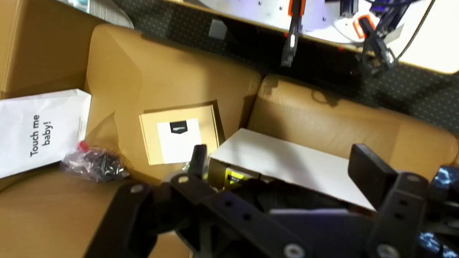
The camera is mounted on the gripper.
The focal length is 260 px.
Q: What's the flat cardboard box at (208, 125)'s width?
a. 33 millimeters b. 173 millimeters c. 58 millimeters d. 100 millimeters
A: b. 173 millimeters
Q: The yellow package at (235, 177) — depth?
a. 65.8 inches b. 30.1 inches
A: b. 30.1 inches
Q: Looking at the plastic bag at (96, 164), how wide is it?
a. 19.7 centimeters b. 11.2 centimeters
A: b. 11.2 centimeters
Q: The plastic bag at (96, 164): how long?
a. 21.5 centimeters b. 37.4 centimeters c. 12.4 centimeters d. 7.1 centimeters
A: a. 21.5 centimeters
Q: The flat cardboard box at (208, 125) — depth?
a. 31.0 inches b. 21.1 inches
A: a. 31.0 inches
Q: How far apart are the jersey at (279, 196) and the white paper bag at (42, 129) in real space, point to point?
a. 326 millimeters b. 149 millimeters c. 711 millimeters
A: c. 711 millimeters
